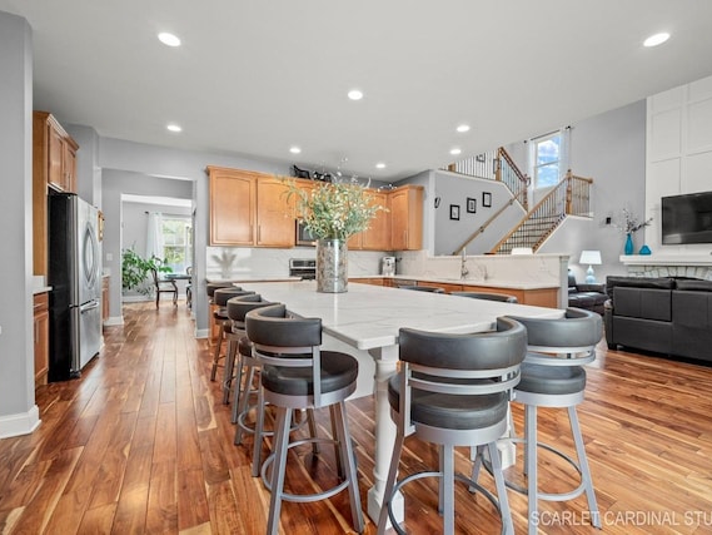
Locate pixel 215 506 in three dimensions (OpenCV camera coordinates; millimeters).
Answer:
(-615, 1055, 1606)

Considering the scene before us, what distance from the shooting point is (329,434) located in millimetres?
2302

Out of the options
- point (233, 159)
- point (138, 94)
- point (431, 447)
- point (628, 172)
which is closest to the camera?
point (431, 447)

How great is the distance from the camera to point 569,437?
2176 mm

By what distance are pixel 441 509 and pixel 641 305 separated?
3.97 meters

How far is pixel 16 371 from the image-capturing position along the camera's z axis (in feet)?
7.80

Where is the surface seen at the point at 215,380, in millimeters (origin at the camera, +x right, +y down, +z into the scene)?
(-1283, 1036, 3348)

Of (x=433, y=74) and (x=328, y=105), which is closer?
(x=433, y=74)

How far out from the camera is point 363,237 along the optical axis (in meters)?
6.11

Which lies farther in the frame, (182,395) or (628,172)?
(628,172)

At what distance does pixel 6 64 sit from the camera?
2338 millimetres

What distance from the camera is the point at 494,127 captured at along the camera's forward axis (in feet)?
13.4

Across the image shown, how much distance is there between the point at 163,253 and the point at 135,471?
9.26 m

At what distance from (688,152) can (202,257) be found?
7.13m

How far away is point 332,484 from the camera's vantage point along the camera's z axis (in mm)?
1764

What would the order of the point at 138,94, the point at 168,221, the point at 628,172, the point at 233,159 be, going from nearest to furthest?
1. the point at 138,94
2. the point at 233,159
3. the point at 628,172
4. the point at 168,221

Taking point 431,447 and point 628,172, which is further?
point 628,172

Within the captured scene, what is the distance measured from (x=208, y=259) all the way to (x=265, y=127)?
2157mm

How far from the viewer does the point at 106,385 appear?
3.19 meters

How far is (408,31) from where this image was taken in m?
2.43

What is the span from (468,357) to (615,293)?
4347mm

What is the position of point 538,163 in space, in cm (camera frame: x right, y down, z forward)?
(530, -301, 1020)

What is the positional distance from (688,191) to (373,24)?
533cm
